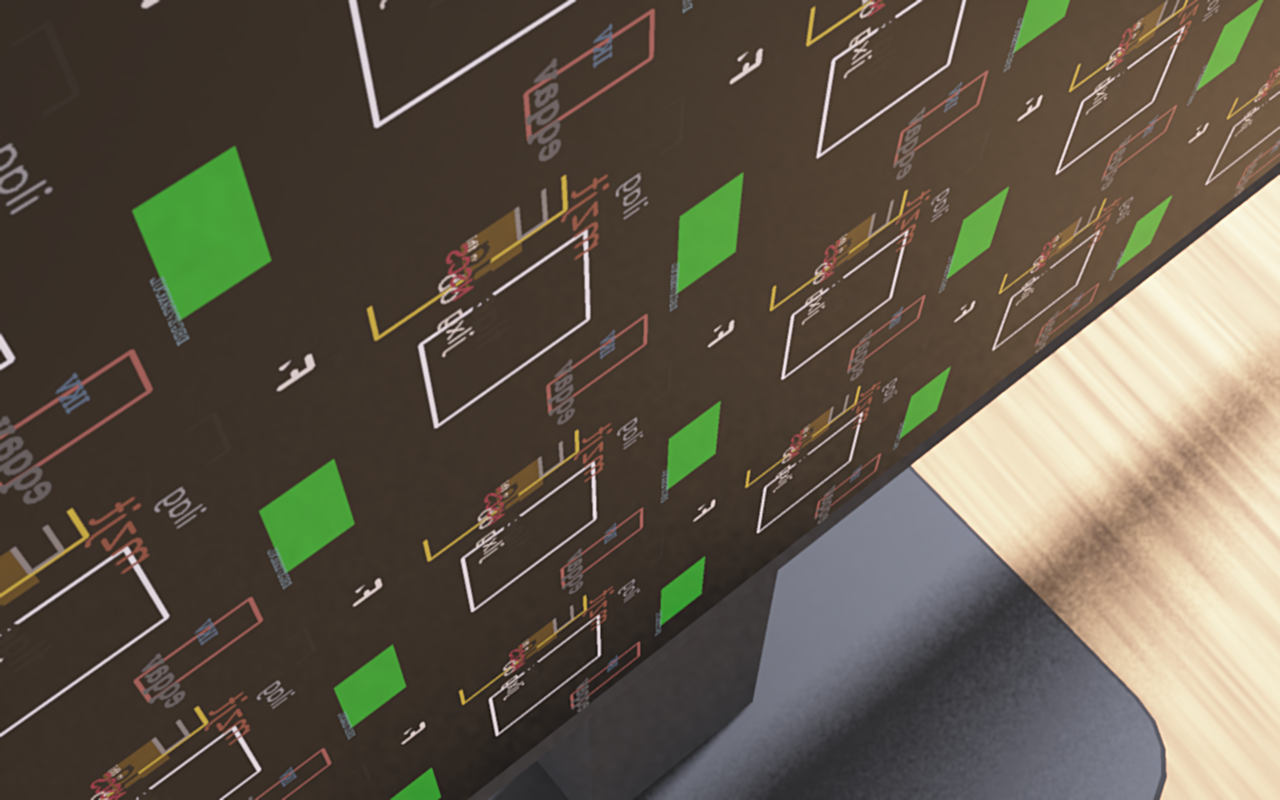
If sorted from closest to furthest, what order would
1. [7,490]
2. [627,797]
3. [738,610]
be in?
[7,490], [738,610], [627,797]

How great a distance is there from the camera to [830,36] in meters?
0.222

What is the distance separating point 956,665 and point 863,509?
5.2cm

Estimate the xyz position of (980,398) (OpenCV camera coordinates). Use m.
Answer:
(0.071, 0.000, 0.397)

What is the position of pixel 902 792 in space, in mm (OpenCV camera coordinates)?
(69, 104, 500)

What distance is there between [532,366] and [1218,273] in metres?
0.403

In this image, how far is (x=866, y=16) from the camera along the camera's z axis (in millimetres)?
225

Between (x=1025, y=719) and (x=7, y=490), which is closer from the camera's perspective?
(x=7, y=490)

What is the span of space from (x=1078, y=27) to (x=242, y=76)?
15.7 cm

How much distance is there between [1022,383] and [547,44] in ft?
1.333

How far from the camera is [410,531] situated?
24.5 centimetres

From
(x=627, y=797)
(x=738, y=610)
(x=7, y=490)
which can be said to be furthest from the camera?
(x=627, y=797)

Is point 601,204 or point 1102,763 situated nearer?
point 601,204

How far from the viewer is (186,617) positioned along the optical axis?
21.9 centimetres

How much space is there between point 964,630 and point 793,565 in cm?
5.0

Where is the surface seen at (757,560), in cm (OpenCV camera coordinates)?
(2.3, 3.1, 37.0)

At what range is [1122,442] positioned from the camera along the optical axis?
559 mm

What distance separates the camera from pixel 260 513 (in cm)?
21.3

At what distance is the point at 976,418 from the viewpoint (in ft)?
1.845

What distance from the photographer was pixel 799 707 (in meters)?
0.511

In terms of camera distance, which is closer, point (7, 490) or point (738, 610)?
point (7, 490)

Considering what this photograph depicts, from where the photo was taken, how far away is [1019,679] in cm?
51.5
